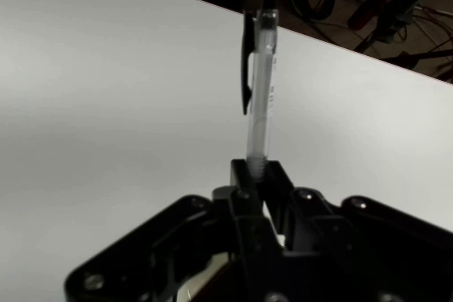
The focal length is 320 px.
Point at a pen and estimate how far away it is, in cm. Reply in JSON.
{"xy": [267, 15], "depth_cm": 13.8}
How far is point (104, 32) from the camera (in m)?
0.349
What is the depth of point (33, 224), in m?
0.302
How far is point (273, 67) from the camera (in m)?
0.148
